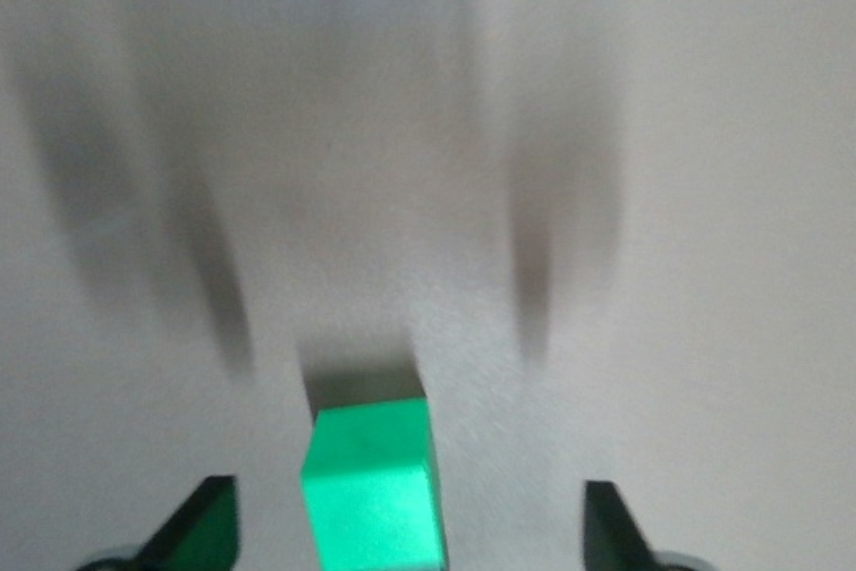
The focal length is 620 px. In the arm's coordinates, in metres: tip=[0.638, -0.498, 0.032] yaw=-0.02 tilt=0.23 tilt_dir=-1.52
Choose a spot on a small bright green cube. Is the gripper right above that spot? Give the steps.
Small bright green cube: pixel (371, 505)
Where the gripper would land: (411, 520)
Offset right in the picture ≈ -0.011 m
Offset up in the picture ≈ 0.005 m
Picture right, in the arm's axes = (cos(yaw), sin(yaw)) = (cos(-0.02), sin(-0.02)) = (1.000, -0.020)
Picture up, in the arm's axes = (-sin(yaw), cos(yaw)) = (0.020, 1.000)
Move = offset right × picture right + offset up × picture up = -0.011 × (1.000, -0.020) + 0.005 × (0.020, 1.000) = (-0.011, 0.005) m
New position = tip + move = (0.638, -0.498) + (-0.011, 0.005) = (0.627, -0.493) m
Distance to move = √((-0.011)² + 0.005²) = 0.012 m
Lined up (within 0.02 m)? 0.012 < 0.02, so yes
